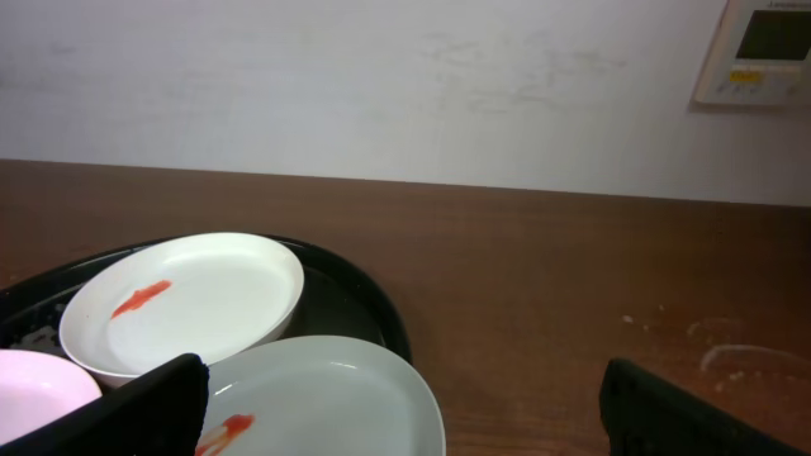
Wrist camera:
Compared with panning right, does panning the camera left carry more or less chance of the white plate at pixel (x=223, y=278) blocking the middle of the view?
more

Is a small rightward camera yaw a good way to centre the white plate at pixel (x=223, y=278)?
no

